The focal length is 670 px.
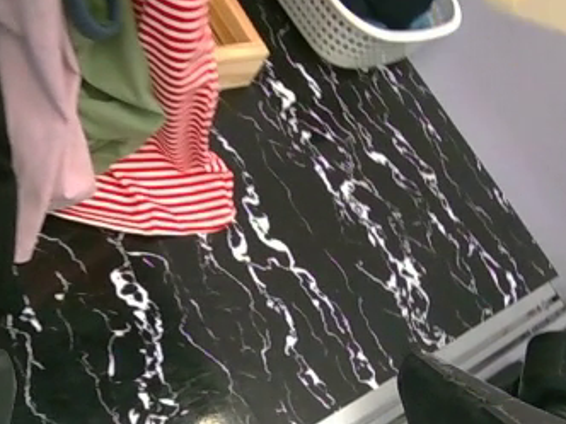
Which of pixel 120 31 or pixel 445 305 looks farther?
pixel 445 305

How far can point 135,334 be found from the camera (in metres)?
0.550

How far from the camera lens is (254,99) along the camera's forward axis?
784 millimetres

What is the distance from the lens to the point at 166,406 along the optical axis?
52.8 centimetres

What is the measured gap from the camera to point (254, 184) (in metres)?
0.711

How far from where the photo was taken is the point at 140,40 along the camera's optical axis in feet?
1.651

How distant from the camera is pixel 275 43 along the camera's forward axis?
85.6 cm

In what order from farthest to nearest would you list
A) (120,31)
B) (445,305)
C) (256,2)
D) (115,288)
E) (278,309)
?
(256,2) > (445,305) > (278,309) > (115,288) > (120,31)

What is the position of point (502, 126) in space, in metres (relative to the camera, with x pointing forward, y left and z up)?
(0.935, -0.290, 0.111)

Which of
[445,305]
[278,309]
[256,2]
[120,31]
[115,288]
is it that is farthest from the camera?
[256,2]

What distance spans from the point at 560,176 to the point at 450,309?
26.4 cm

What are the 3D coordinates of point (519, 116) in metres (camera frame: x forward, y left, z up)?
(0.918, -0.306, 0.122)

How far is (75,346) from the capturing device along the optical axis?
20.37 inches

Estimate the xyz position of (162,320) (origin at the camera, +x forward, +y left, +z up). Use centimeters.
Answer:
(56.9, 10.5, -9.5)

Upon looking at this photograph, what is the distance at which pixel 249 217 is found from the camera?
0.684 meters

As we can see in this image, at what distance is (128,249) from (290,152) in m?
0.249

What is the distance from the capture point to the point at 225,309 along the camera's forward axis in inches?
23.97

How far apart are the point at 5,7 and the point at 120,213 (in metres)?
0.223

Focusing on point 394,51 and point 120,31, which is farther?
point 394,51

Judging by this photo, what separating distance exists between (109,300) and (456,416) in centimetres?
47.3

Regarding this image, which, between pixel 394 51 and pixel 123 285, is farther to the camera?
pixel 394 51

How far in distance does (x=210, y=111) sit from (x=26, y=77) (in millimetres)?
159

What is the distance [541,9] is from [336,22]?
258mm
